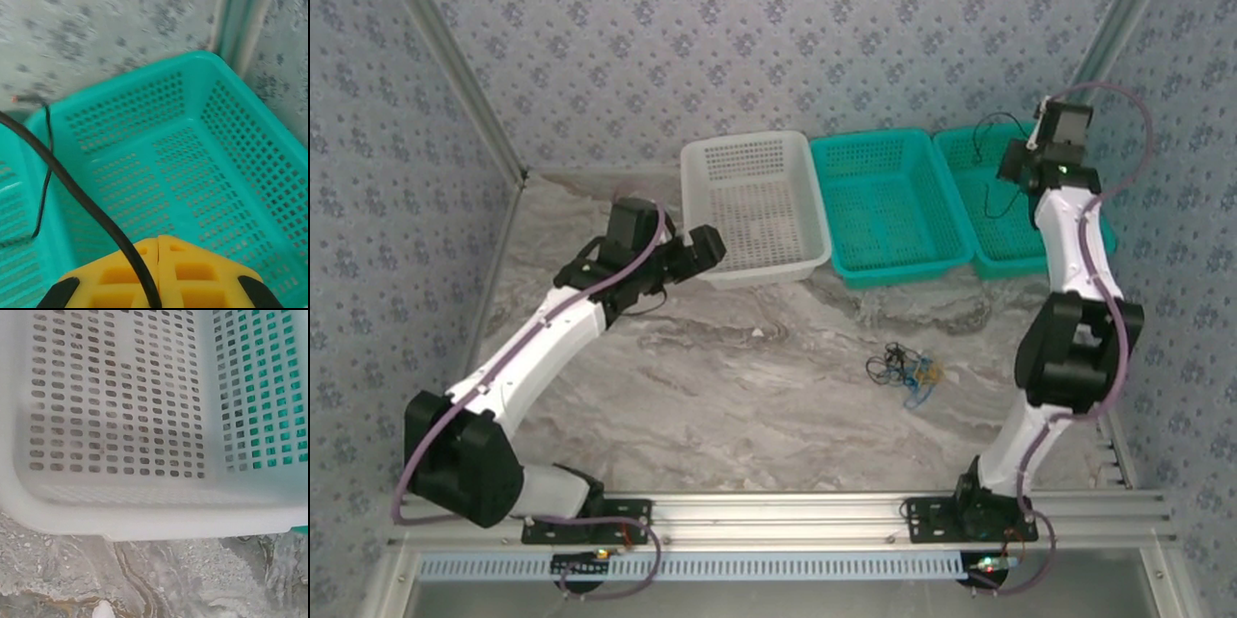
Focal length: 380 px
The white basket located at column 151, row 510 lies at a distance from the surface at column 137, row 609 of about 13.8 centimetres.
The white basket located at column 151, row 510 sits 21.3 centimetres from the camera.
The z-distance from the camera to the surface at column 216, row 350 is 38.5 centimetres.
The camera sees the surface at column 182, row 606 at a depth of 33.9 centimetres.
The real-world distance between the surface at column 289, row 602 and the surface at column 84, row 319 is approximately 35.4 centimetres.
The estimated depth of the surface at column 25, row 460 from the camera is 27.4 centimetres.
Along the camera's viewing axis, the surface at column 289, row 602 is 41.7 centimetres out.
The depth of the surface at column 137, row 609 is 31.4 centimetres.
